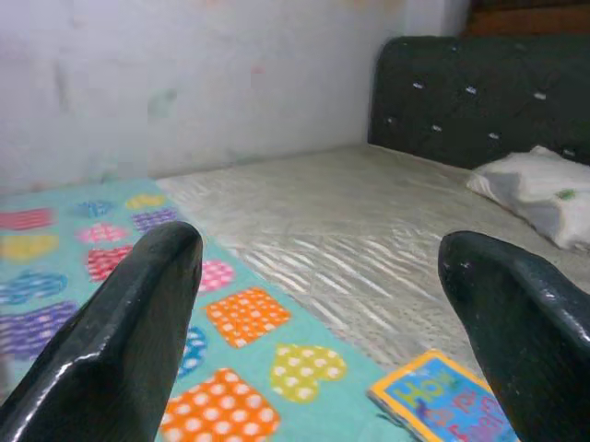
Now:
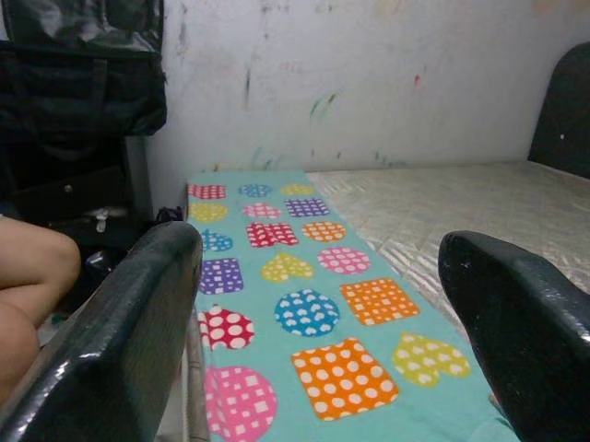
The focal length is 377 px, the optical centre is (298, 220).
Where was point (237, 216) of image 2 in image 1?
[69, 245]
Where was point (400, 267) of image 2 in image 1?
[266, 271]
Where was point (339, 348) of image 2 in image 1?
[210, 384]
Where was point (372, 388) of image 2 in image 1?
[252, 422]
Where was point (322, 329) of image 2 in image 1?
[187, 366]
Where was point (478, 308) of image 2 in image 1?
on the gripper
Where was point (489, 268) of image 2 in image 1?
on the gripper
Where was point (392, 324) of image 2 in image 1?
[264, 338]
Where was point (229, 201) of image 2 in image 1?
[56, 227]
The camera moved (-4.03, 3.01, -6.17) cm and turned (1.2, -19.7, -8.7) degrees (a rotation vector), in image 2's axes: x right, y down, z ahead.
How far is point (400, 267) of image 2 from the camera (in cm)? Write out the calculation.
In image 1: (266, 271)
Lens distortion: small
Without the rotation = (266, 271) rotated by (-1.2, 19.7, 8.7) degrees = (389, 285)
Disparity in y = 285 - 267 = 18 px
Pixels from centre = 285 - 220 = 65 px
Depth = (focal length * move down - pixels from centre * move ahead) / disparity = (377 * 3.01 - 65 * (-6.17)) / 18 = (1134.77 - (-401.05)) / 18 = 1535.82 / 18 = 85.3 cm
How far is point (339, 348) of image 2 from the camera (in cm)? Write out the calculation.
In image 1: (210, 384)
Lens distortion: small
Without the rotation = (210, 384) rotated by (-1.2, 19.7, 8.7) degrees = (317, 383)
Disparity in y = 383 - 348 = 35 px
Pixels from centre = 383 - 220 = 163 px
Depth = (focal length * move down - pixels from centre * move ahead) / disparity = (377 * 3.01 - 163 * (-6.17)) / 35 = (1134.77 - (-1005.71)) / 35 = 2140.48 / 35 = 61.2 cm
